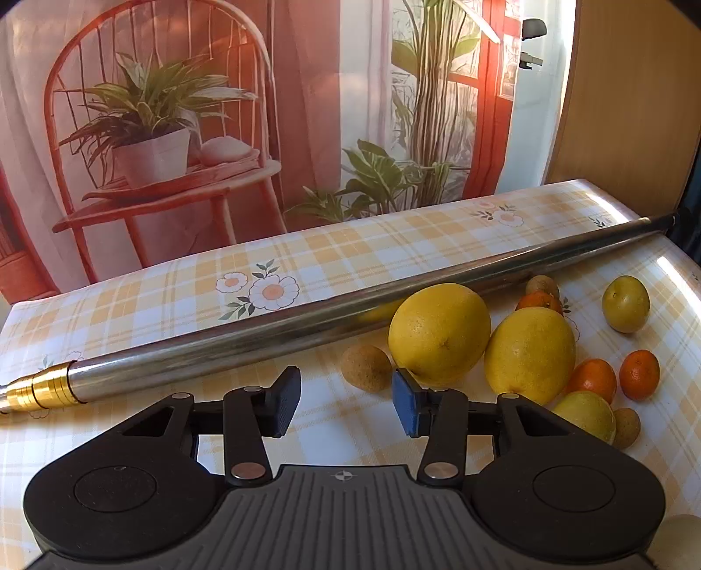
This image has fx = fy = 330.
Of point (414, 361) and point (248, 355), the lower depth value goes to point (414, 361).
distance from point (442, 326) to point (270, 51) is roughly 49.0 cm
The camera sees point (442, 326) at a depth of 15.9 cm.
The depth of point (465, 358) is 16.2 cm.
In the real scene, point (414, 361) and point (465, 358) are separated by 2.8 cm, point to point.
As far as I can tell, point (270, 51) is 39.7 cm from the camera.
Point (100, 359) is at a depth of 16.4 cm.
Along the camera's viewing axis, point (599, 399) is 12.4 cm out.
